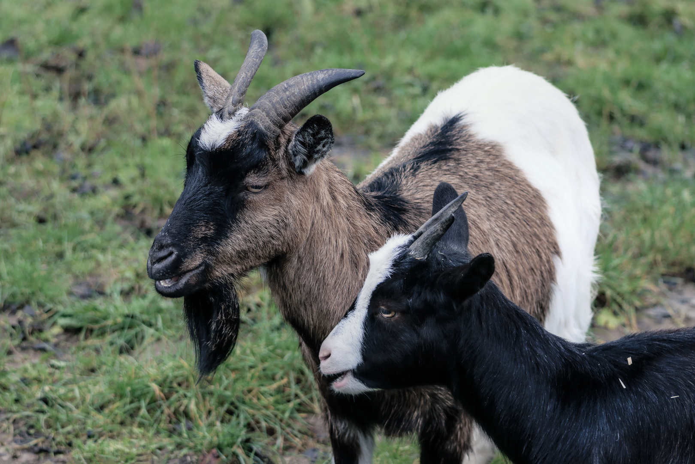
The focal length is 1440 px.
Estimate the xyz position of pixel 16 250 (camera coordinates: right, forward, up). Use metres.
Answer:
(-2.24, 9.75, -0.12)

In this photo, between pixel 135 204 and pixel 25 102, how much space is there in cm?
230

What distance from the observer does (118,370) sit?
8.04 metres

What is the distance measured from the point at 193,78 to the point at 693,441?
359 inches

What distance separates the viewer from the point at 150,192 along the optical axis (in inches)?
430

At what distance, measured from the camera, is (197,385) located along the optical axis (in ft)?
25.3

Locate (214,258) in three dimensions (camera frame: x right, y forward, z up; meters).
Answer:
(-0.50, 5.39, -0.10)

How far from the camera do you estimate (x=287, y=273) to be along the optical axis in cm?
582

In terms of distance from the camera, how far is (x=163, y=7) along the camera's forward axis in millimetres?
14797

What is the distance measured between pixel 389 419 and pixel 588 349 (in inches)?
39.2

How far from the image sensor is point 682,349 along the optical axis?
5.36 meters

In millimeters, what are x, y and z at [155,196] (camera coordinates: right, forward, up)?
(-1456, 10914, 265)

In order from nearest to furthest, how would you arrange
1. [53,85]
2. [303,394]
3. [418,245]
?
[418,245]
[303,394]
[53,85]

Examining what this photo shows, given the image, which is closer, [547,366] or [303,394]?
[547,366]

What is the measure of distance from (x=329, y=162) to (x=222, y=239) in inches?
38.7

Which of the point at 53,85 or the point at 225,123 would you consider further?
the point at 53,85

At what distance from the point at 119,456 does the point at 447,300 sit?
2641mm

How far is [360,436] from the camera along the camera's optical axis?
20.9 feet

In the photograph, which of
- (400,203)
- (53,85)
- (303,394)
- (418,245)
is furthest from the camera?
(53,85)

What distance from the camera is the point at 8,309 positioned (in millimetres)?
8961

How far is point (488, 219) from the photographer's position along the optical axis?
673 cm

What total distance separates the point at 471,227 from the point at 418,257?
4.69 feet

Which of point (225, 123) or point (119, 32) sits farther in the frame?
point (119, 32)
